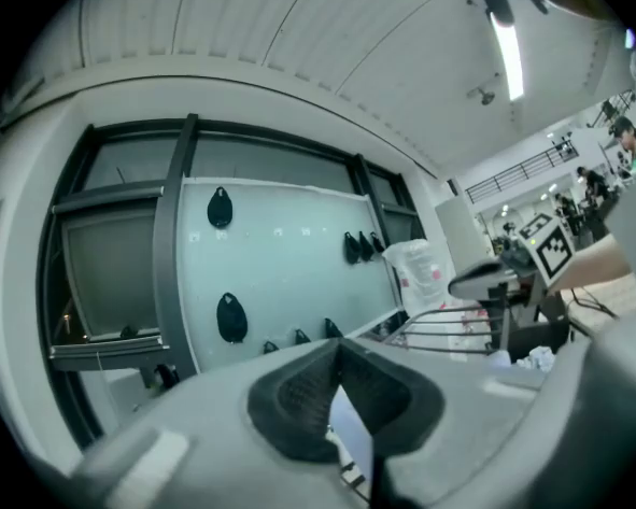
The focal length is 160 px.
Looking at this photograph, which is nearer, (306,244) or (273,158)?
(306,244)

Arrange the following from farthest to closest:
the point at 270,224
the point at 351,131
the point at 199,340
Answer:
the point at 351,131
the point at 270,224
the point at 199,340

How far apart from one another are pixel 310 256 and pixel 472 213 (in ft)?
6.540

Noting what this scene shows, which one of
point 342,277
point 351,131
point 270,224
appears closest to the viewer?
point 270,224

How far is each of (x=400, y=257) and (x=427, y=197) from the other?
1.616 m

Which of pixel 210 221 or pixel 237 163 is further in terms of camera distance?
pixel 237 163

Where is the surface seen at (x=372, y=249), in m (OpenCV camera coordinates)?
(0.486, -0.049, 1.388)

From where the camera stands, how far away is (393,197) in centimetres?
215.4

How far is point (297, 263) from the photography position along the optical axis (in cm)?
106.2

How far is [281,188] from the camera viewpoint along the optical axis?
116.8 centimetres

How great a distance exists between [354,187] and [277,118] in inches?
41.49

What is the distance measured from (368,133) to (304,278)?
5.334ft

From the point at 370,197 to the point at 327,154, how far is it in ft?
2.139

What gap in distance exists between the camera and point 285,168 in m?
1.345

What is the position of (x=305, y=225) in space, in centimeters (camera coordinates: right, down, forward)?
(-9.5, -21.2, 117.7)

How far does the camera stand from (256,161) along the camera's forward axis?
4.000ft

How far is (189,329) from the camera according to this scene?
2.188 ft

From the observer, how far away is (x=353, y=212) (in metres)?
1.477

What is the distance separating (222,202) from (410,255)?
45.28 inches

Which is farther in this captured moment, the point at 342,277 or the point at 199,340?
the point at 342,277

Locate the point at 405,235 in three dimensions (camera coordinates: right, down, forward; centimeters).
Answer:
(114.1, -26.1, 195.0)

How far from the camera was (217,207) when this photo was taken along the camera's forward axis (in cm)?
88.1

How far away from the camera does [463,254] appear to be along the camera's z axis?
1.522m
